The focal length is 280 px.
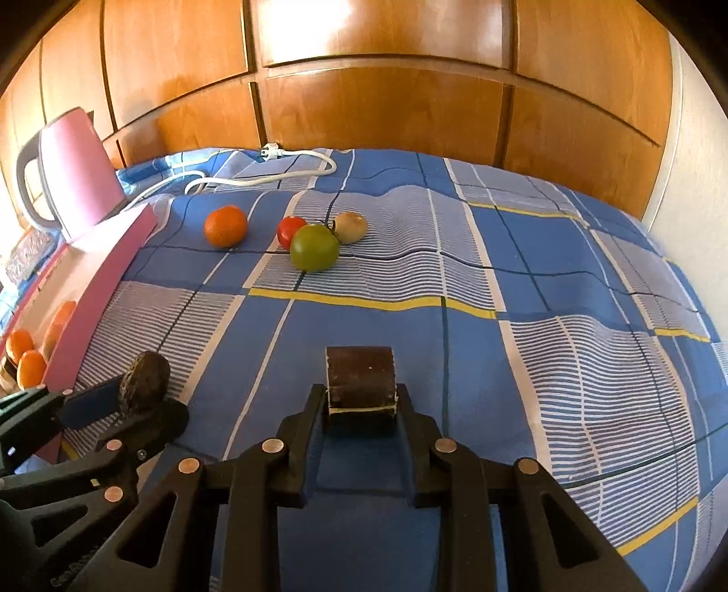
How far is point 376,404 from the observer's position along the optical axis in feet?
0.326

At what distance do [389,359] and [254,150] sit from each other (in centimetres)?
44.7

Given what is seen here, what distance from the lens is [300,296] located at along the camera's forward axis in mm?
172

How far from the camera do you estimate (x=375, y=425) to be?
103 mm

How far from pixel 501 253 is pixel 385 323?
12.1cm

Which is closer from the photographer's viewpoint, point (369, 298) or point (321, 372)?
point (321, 372)

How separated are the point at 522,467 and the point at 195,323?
0.606 ft

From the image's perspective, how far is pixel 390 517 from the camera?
0.278 ft

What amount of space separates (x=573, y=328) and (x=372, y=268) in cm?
14.1

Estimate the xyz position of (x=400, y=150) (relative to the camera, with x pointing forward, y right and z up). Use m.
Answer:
(0.373, 0.066, 0.258)

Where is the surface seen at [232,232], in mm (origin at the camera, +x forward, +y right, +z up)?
(202, -101, 69)

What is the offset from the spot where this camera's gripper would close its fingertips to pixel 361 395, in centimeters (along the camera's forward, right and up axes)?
(-3.0, 0.1, 0.8)

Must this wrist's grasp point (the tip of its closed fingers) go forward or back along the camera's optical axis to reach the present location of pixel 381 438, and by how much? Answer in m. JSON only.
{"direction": "back", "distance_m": 0.021}

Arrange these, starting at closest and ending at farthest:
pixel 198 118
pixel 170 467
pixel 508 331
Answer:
pixel 170 467
pixel 508 331
pixel 198 118

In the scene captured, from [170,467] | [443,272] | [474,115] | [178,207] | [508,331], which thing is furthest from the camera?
[474,115]

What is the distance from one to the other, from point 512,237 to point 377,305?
0.491 ft

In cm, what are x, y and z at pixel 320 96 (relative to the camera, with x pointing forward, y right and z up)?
(32.0, -5.5, 33.1)

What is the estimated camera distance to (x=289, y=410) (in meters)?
0.120

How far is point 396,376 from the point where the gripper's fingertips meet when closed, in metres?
0.020

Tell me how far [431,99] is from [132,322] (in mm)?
446

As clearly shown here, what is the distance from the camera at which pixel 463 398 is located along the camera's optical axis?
119mm

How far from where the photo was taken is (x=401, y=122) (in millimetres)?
339

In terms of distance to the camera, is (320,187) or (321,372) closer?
(321,372)

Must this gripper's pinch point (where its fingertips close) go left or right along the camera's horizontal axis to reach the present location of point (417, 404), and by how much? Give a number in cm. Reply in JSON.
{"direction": "right", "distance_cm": 2.6}

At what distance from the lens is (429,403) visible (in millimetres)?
119

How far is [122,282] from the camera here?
0.634 ft

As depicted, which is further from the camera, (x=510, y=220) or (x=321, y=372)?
(x=510, y=220)
